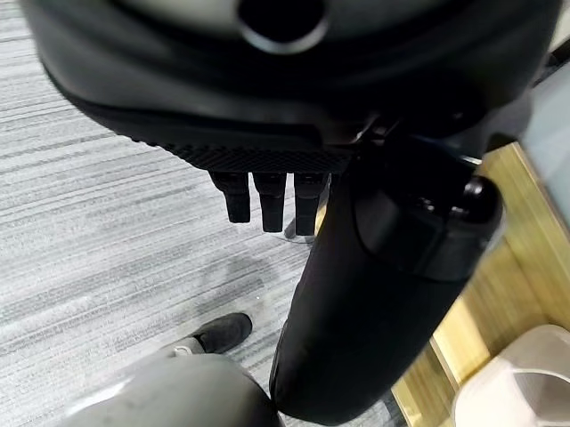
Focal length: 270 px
> Give me the range from the camera to the spot at pixel 329,342. Measure in cm.
The camera is 6.5 cm from the spot at pixel 329,342.
> How far do you reckon the spot at pixel 550,36 is from the spot at pixel 121,213 in cm?
It comes to 61.7 cm.
> What is the range offset of the spot at pixel 9,157 behind the spot at pixel 550,36 in cm?
46.2 cm.
